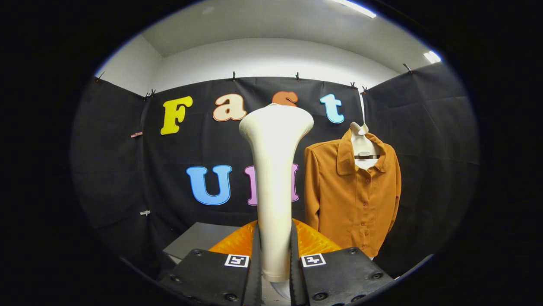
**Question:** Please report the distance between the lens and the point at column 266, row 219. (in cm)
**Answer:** 11.1cm

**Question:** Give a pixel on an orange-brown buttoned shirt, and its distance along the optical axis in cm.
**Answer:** column 353, row 192, 40.5cm

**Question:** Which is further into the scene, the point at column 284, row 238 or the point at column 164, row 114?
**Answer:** the point at column 164, row 114

